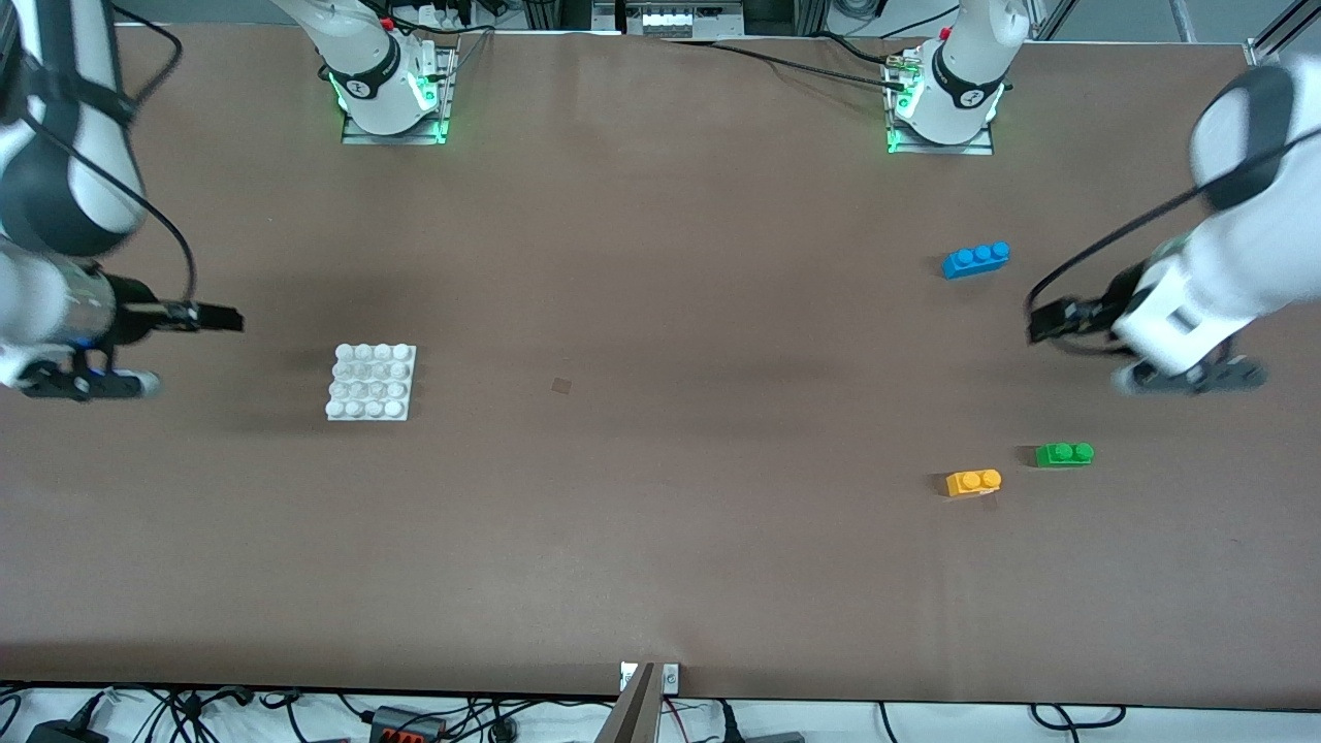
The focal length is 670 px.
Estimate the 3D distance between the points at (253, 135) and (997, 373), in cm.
141.0
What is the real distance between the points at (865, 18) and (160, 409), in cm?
225.3
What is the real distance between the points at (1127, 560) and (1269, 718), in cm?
27.0
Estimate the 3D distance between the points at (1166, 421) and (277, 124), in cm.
165.4
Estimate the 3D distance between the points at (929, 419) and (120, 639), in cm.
126.7
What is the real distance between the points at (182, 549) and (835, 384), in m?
1.05
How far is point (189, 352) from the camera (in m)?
1.13
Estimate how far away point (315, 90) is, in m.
1.30
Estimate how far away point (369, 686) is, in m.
0.96
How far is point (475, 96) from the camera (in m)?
1.30
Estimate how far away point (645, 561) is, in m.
1.02
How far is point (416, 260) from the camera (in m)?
1.19
